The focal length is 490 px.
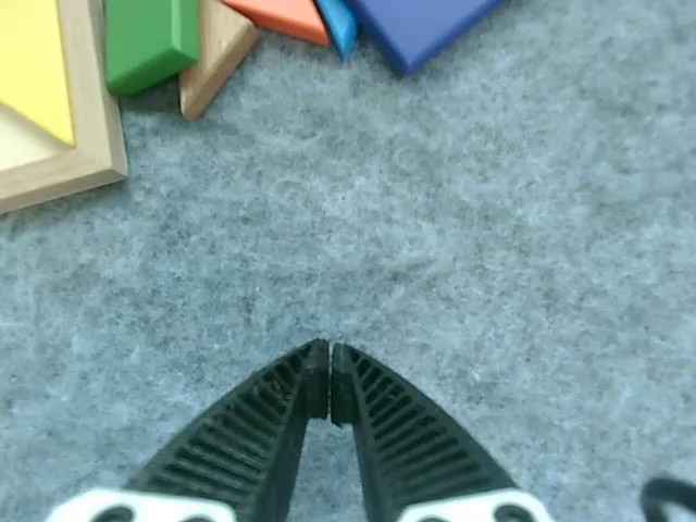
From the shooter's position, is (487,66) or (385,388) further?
(487,66)

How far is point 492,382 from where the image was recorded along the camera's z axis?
0.134 m

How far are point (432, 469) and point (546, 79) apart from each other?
115 mm

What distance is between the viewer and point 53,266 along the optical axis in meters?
0.152

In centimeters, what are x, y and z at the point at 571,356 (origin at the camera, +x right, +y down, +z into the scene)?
(5.7, 2.6, 13.3)

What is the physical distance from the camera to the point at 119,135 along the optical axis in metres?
0.152

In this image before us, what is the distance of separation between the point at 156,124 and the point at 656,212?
0.494 feet

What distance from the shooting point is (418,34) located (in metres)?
0.139

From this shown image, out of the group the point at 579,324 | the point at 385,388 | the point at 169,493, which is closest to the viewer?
the point at 169,493

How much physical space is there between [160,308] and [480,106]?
0.112 metres

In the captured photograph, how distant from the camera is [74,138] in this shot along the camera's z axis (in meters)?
0.147

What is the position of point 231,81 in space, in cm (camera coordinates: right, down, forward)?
(-4.1, -5.7, 15.6)

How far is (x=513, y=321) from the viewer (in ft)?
0.445

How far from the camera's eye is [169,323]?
0.146m

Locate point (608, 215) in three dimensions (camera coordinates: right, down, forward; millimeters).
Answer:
(69, -13, 137)

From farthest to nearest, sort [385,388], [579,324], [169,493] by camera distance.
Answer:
[579,324] → [385,388] → [169,493]

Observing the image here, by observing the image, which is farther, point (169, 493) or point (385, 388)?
point (385, 388)

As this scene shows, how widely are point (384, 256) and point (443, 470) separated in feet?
0.229

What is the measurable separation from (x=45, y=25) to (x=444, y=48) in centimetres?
12.5

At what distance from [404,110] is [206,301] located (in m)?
0.082

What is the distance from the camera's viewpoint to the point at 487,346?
0.135 metres

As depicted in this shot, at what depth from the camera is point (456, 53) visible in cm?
14.9
